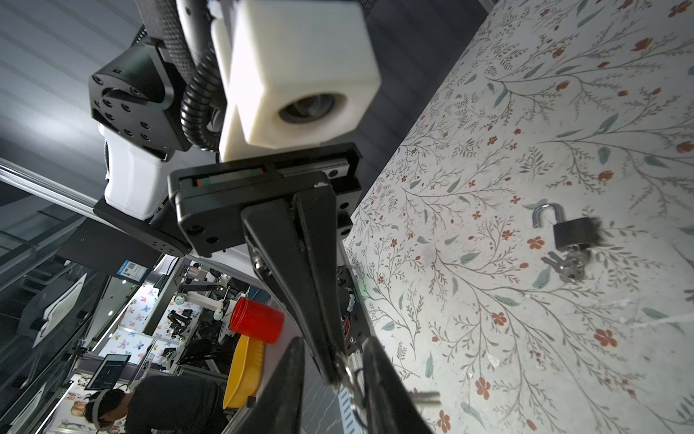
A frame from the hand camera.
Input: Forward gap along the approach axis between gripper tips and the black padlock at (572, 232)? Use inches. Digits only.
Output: 6.1
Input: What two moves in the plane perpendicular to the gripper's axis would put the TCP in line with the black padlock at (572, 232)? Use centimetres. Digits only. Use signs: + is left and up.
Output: -25.4, -4.6
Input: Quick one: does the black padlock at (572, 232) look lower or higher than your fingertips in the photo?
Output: higher
